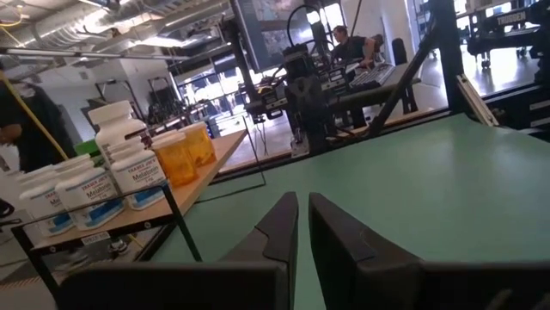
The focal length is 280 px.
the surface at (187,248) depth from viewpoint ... 52.9 centimeters
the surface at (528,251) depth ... 29.0 centimeters
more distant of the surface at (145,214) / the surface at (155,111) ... the surface at (155,111)
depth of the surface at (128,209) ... 34.4 centimeters
